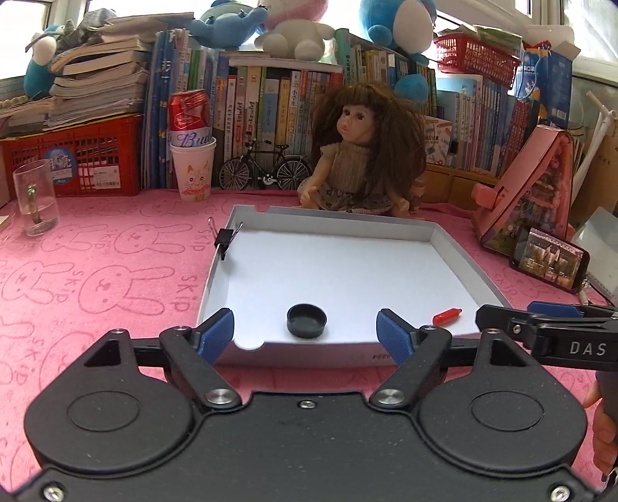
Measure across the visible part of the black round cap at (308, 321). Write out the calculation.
Physical size ≈ 3.4 cm
Endpoints: (286, 321), (326, 321)
Size in pixels = 326 - 286 = 40 px
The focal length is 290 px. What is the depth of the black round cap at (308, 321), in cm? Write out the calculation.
Distance = focal length * physical size / size in pixels = 290 * 3.4 / 40 = 24.6 cm
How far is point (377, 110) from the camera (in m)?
0.383
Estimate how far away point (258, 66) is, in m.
0.440
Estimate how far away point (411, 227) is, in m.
0.408
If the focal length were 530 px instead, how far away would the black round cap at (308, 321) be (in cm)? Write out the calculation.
Distance = focal length * physical size / size in pixels = 530 * 3.4 / 40 = 45.0 cm
